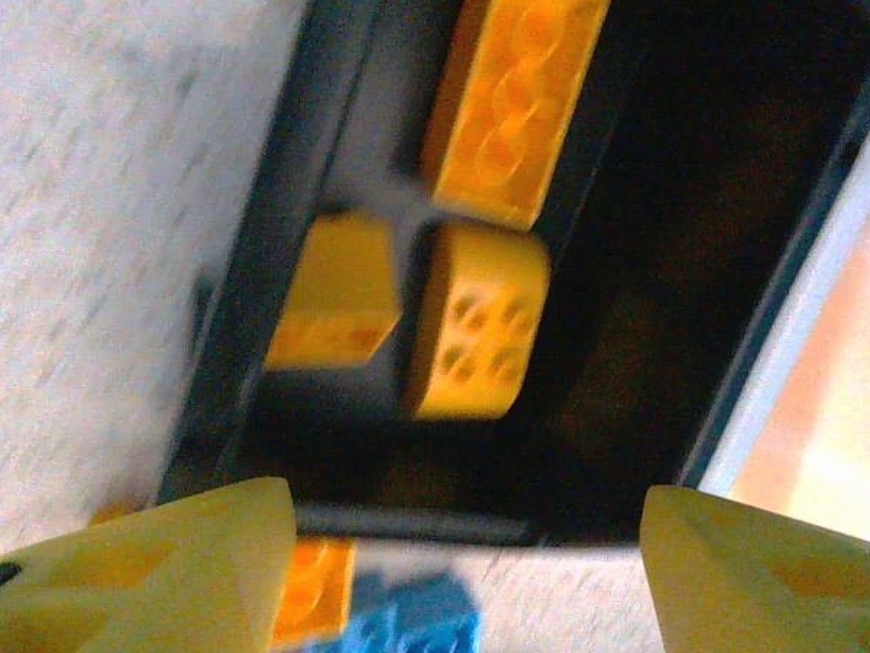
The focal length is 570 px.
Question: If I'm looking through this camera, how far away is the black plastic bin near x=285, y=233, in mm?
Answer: around 83 mm

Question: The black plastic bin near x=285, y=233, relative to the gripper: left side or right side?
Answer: left

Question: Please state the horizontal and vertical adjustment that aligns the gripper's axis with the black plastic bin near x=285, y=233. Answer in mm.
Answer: 27 mm to the left and 45 mm up

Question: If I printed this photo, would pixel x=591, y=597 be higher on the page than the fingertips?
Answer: no

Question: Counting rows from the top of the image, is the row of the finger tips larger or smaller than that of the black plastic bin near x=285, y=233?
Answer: larger

